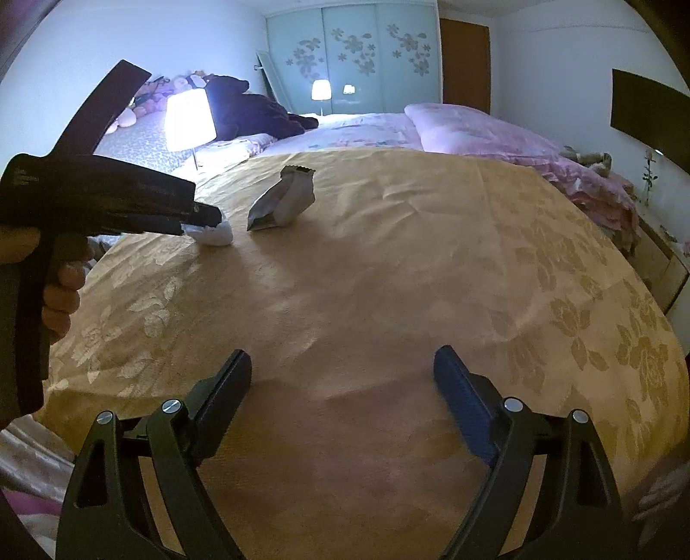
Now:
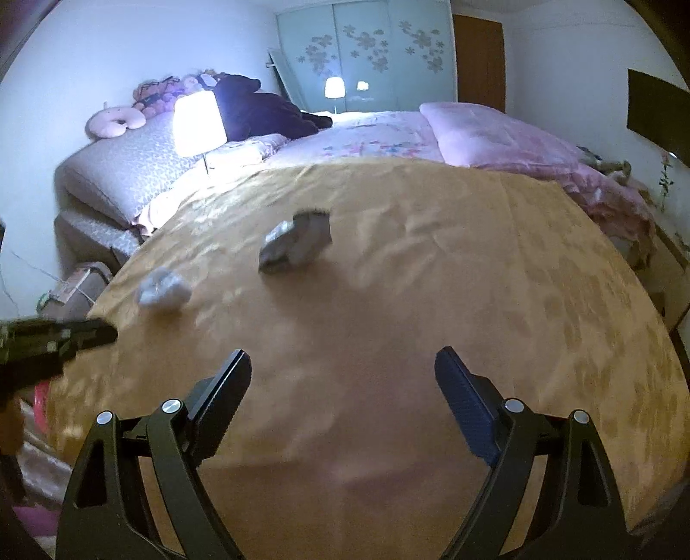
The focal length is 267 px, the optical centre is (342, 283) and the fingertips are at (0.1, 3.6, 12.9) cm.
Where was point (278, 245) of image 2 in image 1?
[265, 204]
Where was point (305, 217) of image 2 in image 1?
[290, 174]
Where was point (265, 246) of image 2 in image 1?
[254, 206]
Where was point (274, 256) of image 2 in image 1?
[261, 214]
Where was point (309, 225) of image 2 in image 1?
[293, 181]
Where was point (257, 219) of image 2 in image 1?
[246, 194]
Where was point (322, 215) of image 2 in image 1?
[305, 171]
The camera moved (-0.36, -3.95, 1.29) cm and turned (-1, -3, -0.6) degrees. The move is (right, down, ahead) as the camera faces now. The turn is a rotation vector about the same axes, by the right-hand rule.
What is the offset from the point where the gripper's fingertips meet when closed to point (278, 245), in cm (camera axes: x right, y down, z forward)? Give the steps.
In image 1: (265, 204)
Lens distortion: too large to triangulate
Depth ≈ 18.4 cm
Right of the camera ≈ -4.6 cm
Down from the camera ≈ -2.7 cm
Offset = (right, down, depth) − fingertips = (-4.6, -2.7, 18.4) − (0.1, 3.6, 12.9) = (-4.7, -6.3, 5.5) cm
Between the fingers? no
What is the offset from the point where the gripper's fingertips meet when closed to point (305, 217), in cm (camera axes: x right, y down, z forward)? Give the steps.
In image 1: (290, 174)
Lens distortion: too large to triangulate
Depth ≈ 16.1 cm
Right of the camera = (x − centre x) × depth ÷ focal length = (305 − 342) × 16.1 ÷ 267 = -2.2 cm
Down from the camera = (y − centre y) × depth ÷ focal length = (217 − 283) × 16.1 ÷ 267 = -4.0 cm
Offset = (right, down, depth) − fingertips = (-2.2, -4.0, 16.1) − (0.1, 3.6, 12.9) = (-2.3, -7.6, 3.2) cm
Between the fingers? no
